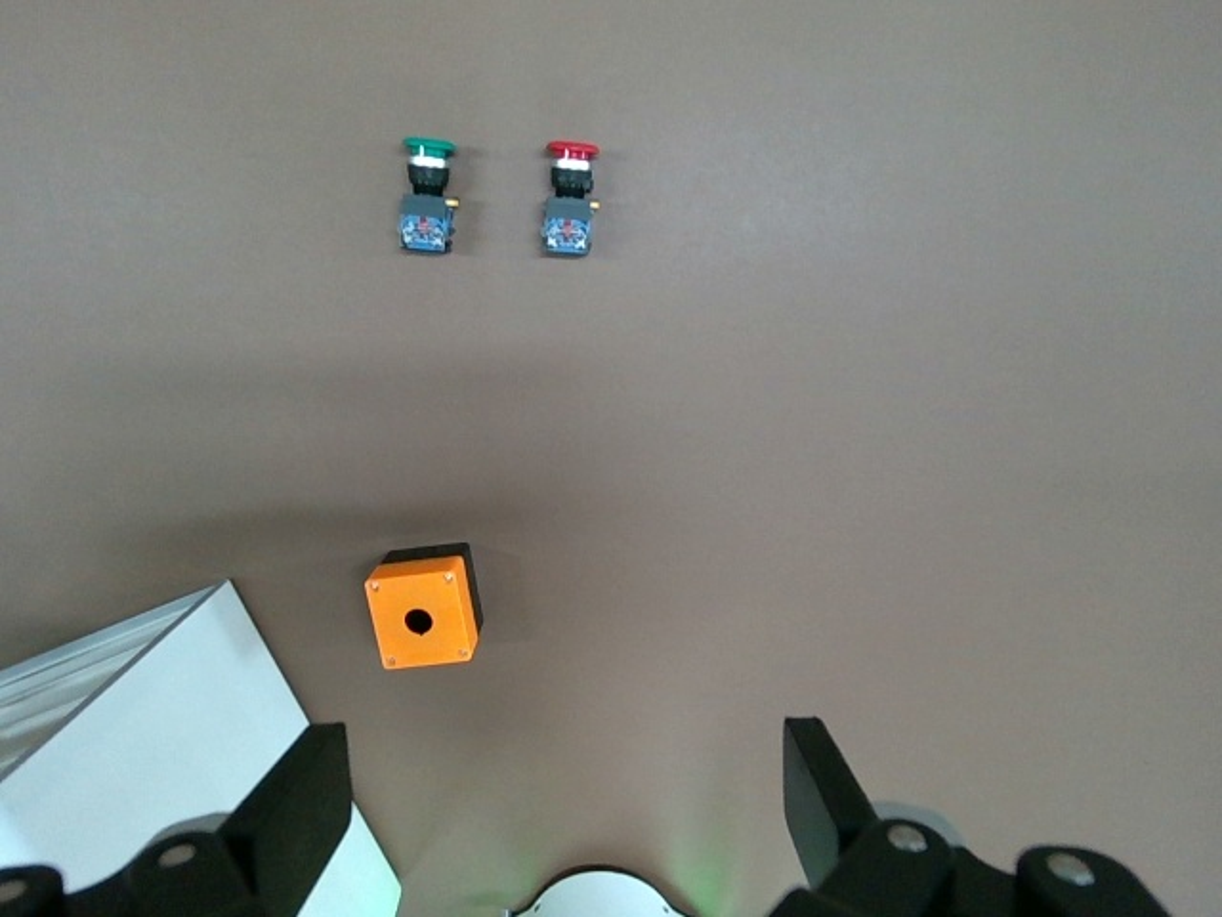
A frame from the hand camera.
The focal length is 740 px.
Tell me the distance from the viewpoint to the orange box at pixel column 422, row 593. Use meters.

The camera is 0.574 meters from the orange box at pixel column 422, row 593.

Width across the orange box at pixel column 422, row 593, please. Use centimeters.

Somewhere near 8.3 centimeters.

